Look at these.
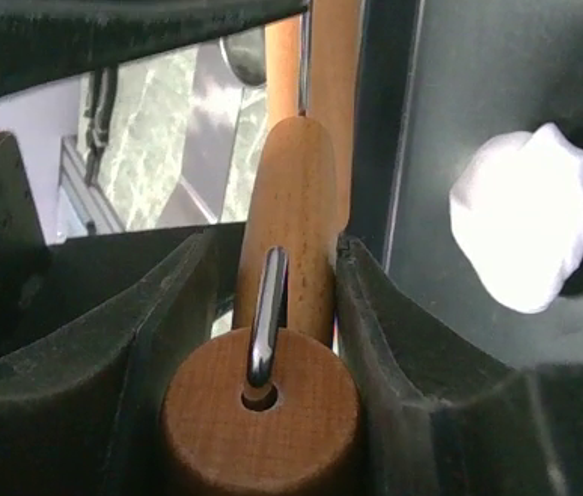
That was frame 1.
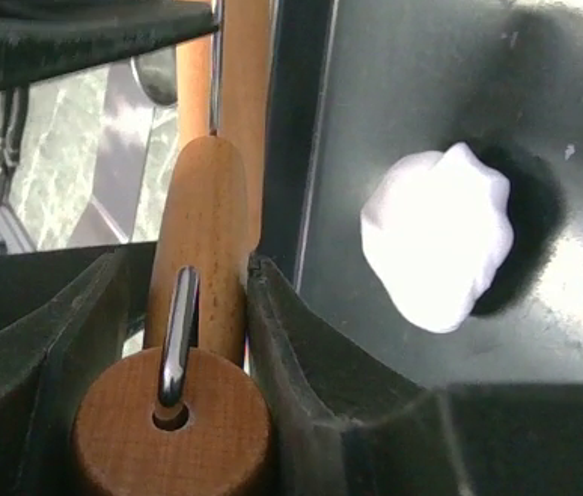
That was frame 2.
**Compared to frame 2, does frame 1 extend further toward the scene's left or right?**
Left.

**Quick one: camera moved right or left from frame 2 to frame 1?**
Left.

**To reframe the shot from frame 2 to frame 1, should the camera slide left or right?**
Left.

